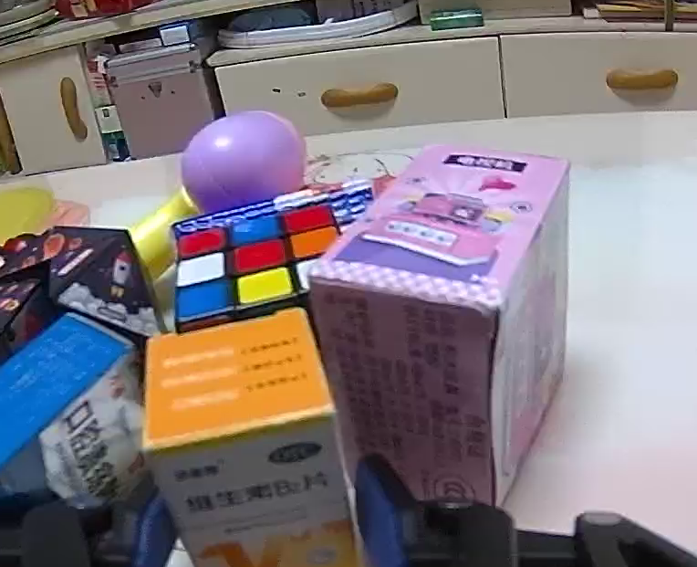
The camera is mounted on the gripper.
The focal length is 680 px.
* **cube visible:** yes
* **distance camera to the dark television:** can't see any dark television
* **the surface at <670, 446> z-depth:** 15.9 centimetres
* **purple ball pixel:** <244, 163>
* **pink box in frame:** yes
